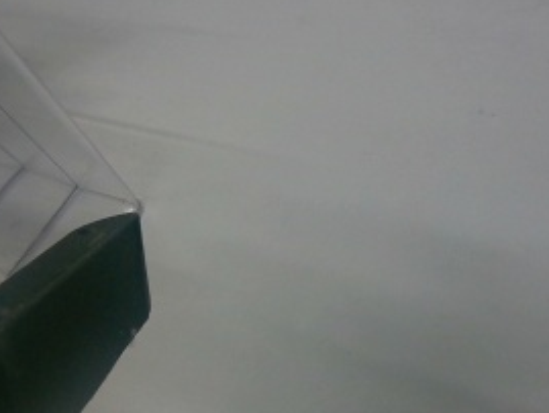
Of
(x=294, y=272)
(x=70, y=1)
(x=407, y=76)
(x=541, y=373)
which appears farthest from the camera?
(x=70, y=1)

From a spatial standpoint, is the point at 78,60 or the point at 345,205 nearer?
the point at 345,205

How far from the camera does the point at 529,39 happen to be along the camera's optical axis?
224 millimetres

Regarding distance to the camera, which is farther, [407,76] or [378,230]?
[407,76]

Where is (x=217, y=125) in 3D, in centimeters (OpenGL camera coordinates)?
(-3.0, 4.3, -23.9)

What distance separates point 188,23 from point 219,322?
0.685 feet

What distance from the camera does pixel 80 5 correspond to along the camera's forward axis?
1.126 ft

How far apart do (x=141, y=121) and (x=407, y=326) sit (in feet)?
0.586

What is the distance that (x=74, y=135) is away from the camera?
0.808 feet

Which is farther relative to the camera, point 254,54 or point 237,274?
point 254,54

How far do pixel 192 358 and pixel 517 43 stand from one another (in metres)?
0.224

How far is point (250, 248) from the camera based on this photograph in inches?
7.62

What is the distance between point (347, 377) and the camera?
156 millimetres

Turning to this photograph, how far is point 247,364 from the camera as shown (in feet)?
0.548

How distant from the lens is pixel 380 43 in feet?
0.810

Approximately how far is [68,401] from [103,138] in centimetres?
20.5

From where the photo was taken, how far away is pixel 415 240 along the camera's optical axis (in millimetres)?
178

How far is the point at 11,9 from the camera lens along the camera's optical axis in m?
0.361

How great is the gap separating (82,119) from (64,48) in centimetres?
8.1

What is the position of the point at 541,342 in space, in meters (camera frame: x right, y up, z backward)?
(0.094, -0.048, -0.147)

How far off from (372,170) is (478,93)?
7.1cm

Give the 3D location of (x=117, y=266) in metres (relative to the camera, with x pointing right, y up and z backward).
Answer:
(-0.027, -0.011, -0.081)

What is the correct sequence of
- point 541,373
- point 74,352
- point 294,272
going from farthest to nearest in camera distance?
point 294,272, point 541,373, point 74,352
